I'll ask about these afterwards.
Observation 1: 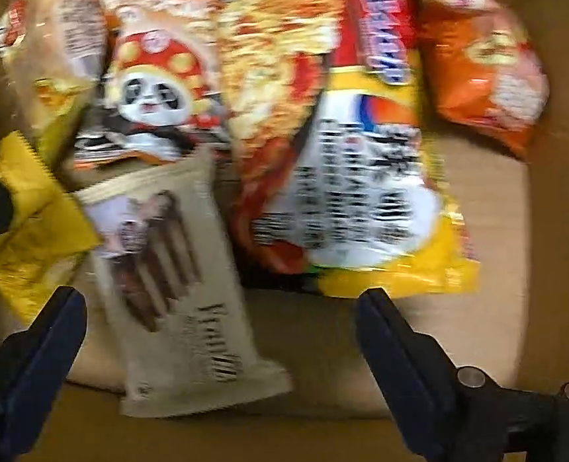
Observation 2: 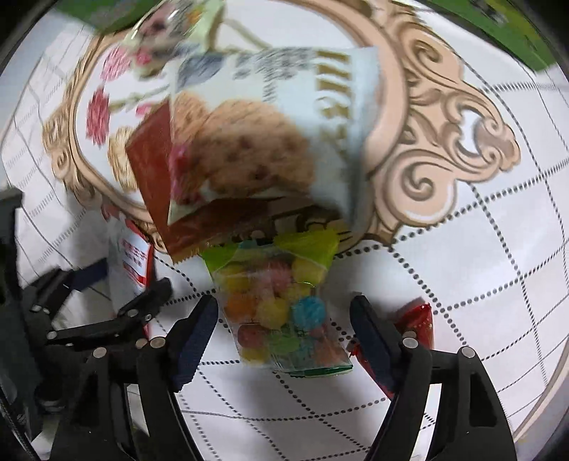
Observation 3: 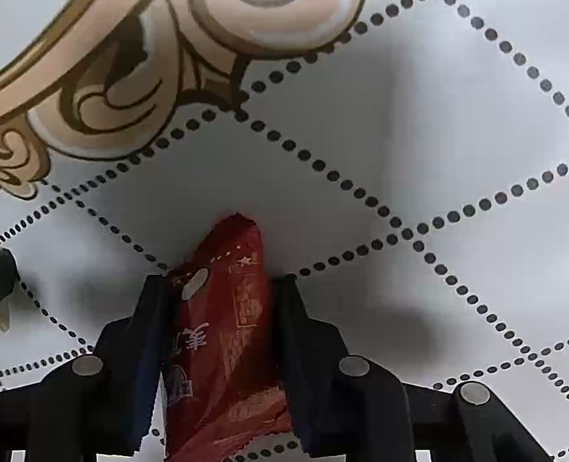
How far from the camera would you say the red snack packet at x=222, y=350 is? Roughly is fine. 9 centimeters
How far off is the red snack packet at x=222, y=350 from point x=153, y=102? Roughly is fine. 6 centimeters
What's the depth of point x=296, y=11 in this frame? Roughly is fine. 8 centimeters
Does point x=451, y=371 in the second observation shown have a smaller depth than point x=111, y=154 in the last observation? yes
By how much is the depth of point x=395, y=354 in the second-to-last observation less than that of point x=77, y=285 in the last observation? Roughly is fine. 5 centimeters
